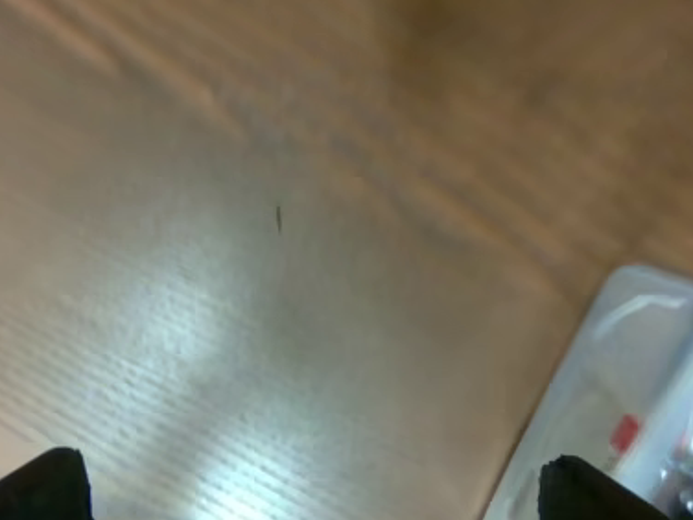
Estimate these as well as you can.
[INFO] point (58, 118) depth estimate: 25.0cm
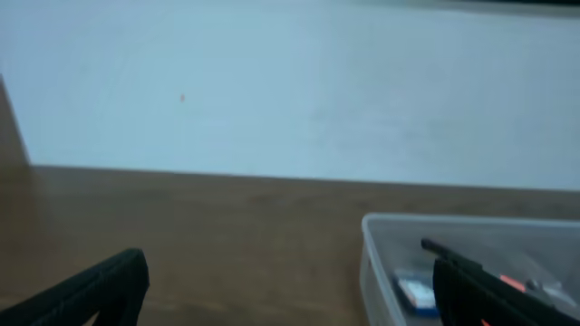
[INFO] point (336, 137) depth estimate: 60.9cm
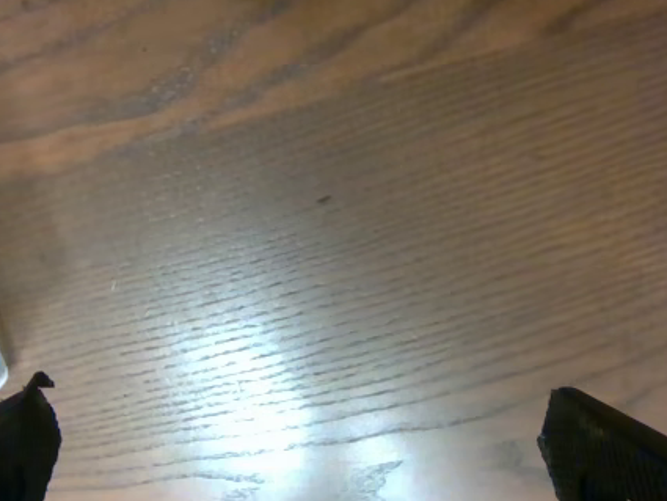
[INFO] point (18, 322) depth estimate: 23.9cm
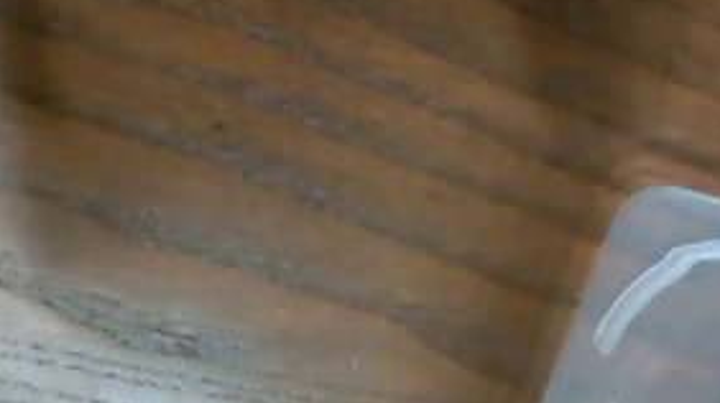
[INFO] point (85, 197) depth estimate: 14.0cm
